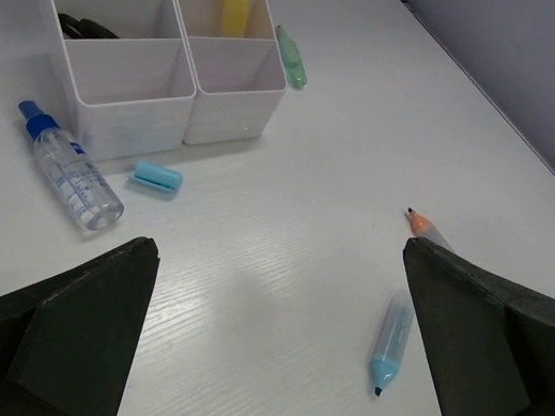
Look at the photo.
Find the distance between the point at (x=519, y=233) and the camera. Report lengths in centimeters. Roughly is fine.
That's 51 cm.
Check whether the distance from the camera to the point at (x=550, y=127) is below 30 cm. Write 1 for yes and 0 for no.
0
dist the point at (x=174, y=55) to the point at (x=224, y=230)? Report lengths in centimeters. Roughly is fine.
Around 16 cm, point to point.
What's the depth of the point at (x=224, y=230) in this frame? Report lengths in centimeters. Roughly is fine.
Looks like 37 cm.
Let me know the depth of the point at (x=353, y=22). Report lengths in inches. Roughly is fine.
The camera is 26 in from the point at (x=353, y=22).
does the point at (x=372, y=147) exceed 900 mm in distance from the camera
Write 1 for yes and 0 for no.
0
